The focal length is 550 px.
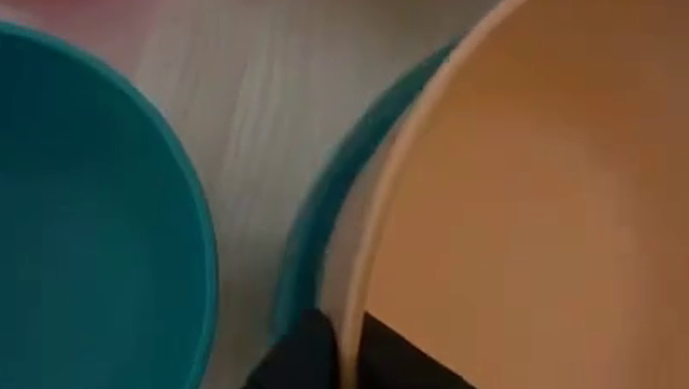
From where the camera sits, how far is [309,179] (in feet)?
0.734

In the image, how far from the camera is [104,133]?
0.560 feet

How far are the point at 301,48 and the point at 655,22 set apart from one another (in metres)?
0.132

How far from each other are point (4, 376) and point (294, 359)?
6.21 inches

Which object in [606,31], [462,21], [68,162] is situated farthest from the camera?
[462,21]

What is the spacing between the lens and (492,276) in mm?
152

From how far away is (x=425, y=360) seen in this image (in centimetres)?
8.1

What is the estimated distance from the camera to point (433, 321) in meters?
0.143

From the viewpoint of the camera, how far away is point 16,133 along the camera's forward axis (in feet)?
0.587

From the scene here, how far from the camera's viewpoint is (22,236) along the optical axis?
7.50 inches

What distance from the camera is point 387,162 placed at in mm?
93

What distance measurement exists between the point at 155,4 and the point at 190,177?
0.368 feet

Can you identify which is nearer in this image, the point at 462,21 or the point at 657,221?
the point at 657,221

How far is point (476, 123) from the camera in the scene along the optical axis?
0.141 metres

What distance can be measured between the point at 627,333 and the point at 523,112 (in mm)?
74

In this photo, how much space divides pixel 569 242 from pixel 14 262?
0.187 metres

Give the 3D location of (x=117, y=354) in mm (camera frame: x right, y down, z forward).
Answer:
(-82, 57, 187)

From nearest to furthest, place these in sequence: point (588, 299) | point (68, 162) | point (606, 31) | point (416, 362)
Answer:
point (416, 362) < point (606, 31) < point (588, 299) < point (68, 162)

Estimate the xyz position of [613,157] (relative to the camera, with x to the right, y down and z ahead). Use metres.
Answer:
(0.075, -0.010, 0.162)

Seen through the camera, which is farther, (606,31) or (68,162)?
(68,162)

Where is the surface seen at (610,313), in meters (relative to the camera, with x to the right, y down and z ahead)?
(0.077, 0.035, 0.165)

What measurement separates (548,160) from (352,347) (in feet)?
0.310

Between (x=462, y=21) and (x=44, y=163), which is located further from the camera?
(x=462, y=21)
